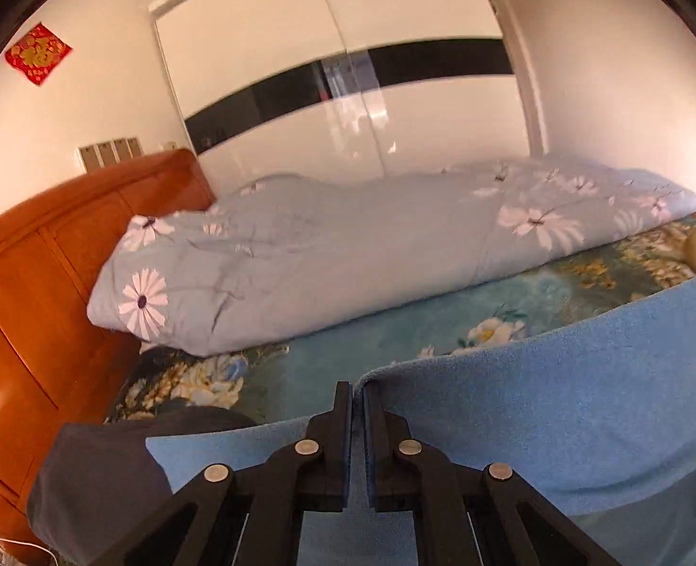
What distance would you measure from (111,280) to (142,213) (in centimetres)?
46.1

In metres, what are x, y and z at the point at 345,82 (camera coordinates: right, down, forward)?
(-0.018, -1.156, 1.388)

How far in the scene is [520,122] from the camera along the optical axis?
4.912 feet

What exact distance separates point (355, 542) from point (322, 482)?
11.6cm

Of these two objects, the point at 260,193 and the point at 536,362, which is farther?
the point at 260,193

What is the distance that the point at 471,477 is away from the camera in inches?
2.58

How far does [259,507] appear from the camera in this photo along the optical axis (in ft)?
0.172

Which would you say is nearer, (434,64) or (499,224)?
(499,224)

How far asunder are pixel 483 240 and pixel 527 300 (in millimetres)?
169

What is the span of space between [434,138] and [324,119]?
652mm

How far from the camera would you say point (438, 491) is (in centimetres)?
5.7

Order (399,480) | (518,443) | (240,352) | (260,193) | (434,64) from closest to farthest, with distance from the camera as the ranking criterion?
(399,480), (518,443), (240,352), (260,193), (434,64)

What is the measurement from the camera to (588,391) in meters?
0.114

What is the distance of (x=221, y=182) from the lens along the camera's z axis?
1574 mm

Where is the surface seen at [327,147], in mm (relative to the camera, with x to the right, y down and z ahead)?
(-122, -788, 1565)

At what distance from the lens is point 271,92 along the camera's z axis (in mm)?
1388

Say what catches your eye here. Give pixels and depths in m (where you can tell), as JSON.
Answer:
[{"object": "rolled grey-blue daisy-print quilt", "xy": [348, 252], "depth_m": 0.688}, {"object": "dark garment", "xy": [95, 481]}, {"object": "red paper charm", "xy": [39, 54]}, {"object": "floral bedsheet", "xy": [299, 373], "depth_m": 0.474}, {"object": "orange wooden headboard", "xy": [39, 283]}, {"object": "white wardrobe", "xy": [328, 102], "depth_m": 1.432}]

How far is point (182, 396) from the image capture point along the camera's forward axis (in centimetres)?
50.6
